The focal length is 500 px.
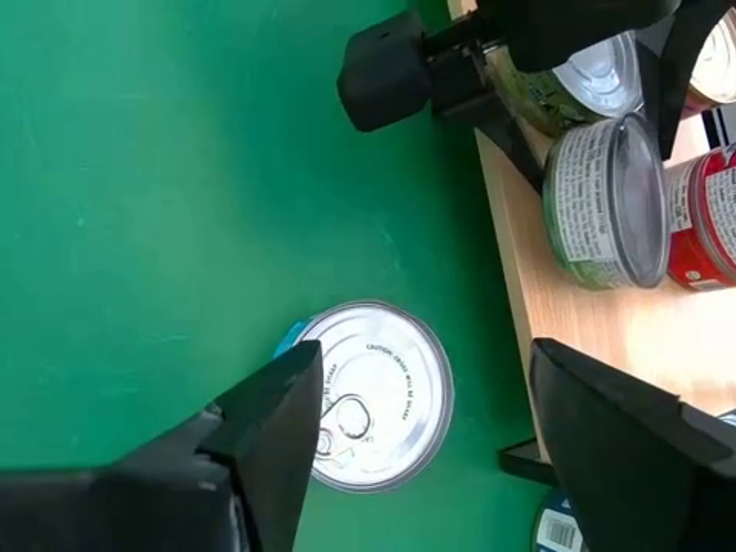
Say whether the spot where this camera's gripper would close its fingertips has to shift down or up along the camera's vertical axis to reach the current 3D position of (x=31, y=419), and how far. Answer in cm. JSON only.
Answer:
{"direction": "down", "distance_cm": 3.9}

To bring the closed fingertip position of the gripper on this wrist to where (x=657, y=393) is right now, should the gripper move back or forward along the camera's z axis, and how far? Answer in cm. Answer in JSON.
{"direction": "back", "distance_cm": 3.4}

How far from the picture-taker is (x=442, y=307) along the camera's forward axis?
288mm

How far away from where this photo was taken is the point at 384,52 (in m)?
0.202

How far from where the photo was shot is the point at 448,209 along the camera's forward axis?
0.301 metres

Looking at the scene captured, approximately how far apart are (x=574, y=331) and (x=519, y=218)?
6.8 centimetres

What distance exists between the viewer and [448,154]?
308mm

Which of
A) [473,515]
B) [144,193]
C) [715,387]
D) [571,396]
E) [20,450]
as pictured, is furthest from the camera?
[715,387]

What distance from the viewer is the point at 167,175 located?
238 millimetres

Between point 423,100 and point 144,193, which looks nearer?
point 423,100

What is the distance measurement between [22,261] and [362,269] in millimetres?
154

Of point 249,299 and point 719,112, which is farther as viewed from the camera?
point 719,112

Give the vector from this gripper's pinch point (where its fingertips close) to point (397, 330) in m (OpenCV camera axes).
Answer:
(0.001, 0.008, 0.129)

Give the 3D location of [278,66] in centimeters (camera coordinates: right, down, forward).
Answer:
(-4.8, -11.3, 27.1)

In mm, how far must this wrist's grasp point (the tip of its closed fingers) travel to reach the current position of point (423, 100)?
132

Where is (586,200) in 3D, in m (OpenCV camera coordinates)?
(0.099, -0.034, 0.224)

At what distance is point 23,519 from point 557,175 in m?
0.238

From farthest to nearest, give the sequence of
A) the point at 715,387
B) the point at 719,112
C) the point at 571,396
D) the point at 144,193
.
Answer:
the point at 719,112, the point at 715,387, the point at 144,193, the point at 571,396

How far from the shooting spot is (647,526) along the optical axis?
0.068 m

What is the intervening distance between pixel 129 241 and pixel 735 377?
0.364 meters

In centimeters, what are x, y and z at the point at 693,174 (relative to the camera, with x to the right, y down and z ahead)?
(18.8, -5.9, 28.2)

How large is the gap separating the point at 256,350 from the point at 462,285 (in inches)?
4.95

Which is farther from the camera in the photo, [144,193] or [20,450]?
[144,193]

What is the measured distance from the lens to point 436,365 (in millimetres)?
242

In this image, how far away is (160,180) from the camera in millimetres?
237

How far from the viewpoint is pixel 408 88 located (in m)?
0.202

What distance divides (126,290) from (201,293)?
0.032 meters
